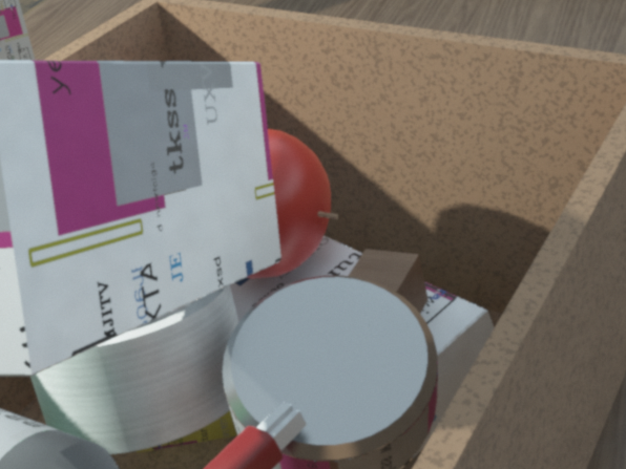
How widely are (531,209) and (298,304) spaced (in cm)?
17.9

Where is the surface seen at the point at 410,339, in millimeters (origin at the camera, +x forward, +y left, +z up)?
(388, -38, -41)

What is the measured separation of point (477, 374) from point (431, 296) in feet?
0.524

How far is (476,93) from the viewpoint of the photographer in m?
0.505

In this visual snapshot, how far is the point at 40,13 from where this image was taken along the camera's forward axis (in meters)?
1.057

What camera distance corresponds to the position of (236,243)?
16.03 inches

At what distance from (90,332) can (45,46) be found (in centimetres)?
72.8

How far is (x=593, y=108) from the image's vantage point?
0.477 metres

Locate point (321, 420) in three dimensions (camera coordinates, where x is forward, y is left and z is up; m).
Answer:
(0.369, -0.003, -0.069)

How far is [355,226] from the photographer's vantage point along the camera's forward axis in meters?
0.596

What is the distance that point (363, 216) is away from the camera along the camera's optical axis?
588mm

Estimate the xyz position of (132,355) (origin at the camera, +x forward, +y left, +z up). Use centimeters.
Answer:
(39.3, 7.1, -4.8)

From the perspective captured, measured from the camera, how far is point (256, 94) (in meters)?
0.431

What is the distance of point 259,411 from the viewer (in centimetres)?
37.3

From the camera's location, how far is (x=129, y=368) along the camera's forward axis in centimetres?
39.4
